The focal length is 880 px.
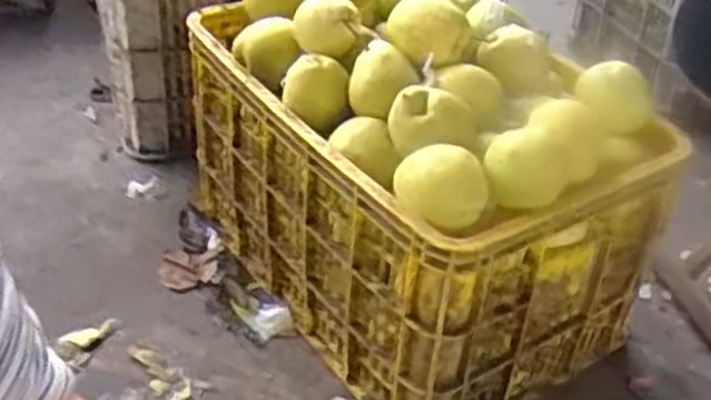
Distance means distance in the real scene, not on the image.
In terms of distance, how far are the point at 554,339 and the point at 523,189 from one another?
242 millimetres

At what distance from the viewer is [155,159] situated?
137.4 cm

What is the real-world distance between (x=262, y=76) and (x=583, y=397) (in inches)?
21.14

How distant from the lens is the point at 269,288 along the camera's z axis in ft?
3.822

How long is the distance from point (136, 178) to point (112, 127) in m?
0.149

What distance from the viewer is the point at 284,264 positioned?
3.572 feet

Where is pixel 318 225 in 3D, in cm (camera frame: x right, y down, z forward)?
(-4.0, 2.8, 97.1)

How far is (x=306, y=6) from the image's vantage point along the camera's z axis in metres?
1.017

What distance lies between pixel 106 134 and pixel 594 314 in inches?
32.38

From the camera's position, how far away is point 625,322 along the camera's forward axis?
3.582ft

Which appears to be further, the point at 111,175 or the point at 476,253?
the point at 111,175

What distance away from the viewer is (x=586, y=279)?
957 mm

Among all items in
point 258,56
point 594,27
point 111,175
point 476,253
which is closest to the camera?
point 476,253

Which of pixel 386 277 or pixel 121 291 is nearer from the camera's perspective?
pixel 386 277

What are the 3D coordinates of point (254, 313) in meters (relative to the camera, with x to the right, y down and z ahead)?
(-0.125, 0.141, 1.115)

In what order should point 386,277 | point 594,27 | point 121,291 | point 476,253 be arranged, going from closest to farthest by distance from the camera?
point 476,253 < point 386,277 < point 121,291 < point 594,27

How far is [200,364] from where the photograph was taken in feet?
3.474

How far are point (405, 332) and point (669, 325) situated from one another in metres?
0.459

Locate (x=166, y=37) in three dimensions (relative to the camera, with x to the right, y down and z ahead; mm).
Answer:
(-265, -229, 1260)

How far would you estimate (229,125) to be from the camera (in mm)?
1096

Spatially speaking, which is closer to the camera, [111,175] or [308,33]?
[308,33]

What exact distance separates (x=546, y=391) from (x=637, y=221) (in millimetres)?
240

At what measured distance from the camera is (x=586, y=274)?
947mm
